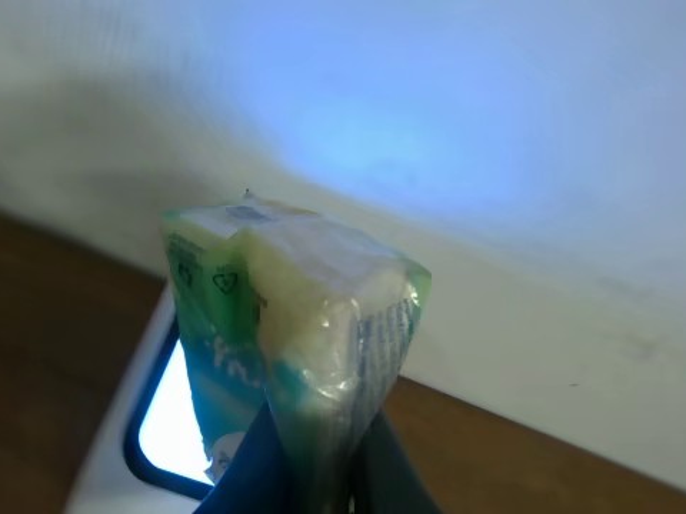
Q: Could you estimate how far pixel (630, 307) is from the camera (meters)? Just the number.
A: 0.215
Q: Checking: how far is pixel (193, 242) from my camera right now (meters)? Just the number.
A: 0.092
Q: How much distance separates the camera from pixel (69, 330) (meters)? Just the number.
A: 0.241
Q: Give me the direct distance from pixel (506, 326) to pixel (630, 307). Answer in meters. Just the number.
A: 0.054
